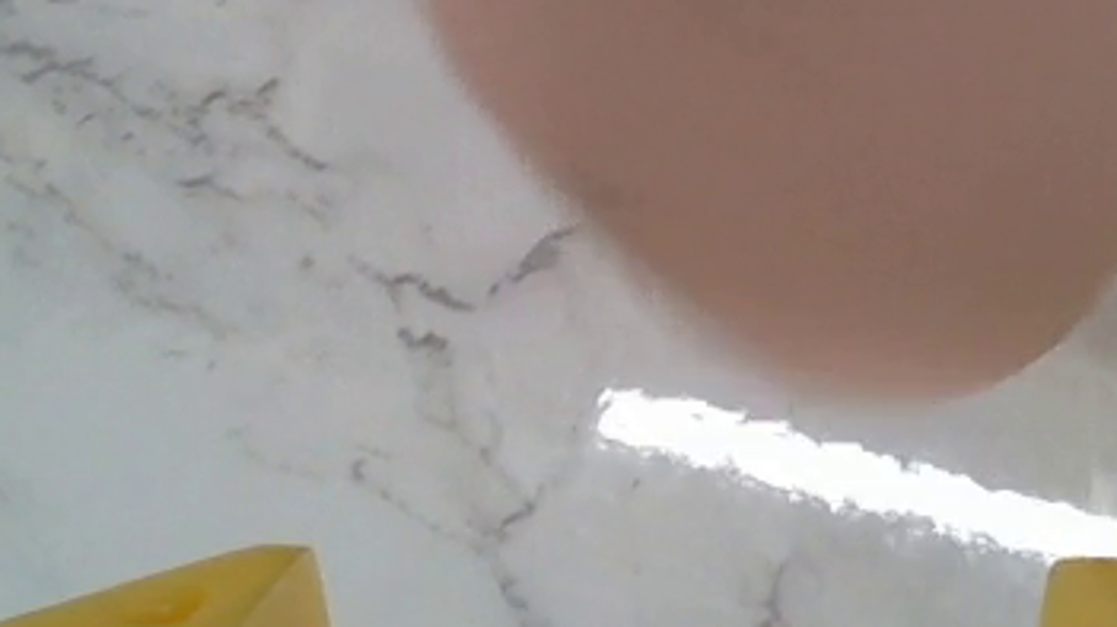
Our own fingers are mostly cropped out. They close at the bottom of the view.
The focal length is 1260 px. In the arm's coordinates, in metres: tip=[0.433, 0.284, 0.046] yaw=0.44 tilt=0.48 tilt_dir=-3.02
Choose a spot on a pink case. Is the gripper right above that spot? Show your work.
Pink case: pixel (790, 11)
Going straight down, the gripper lands at: (837, 403)
Gap right in the image ≈ -0.005 m
Gap up in the image ≈ 0.038 m
Image right, in the arm's axes = (cos(yaw), sin(yaw)) = (cos(0.44), sin(0.44)) = (0.905, 0.426)
Image up, in the arm's axes = (-sin(yaw), cos(yaw)) = (-0.426, 0.905)
Move = gap right · image right + gap up · image up = -0.005 · (0.905, 0.426) + 0.038 · (-0.426, 0.905) = (-0.021, 0.032) m
Goal = tip + move = (0.433, 0.284) + (-0.021, 0.032) = (0.412, 0.316) m
Distance to move = √((-0.021)² + 0.032²) = 0.038 m
Lined up (within 0.02 m)? 0.038 ≥ 0.02, so no
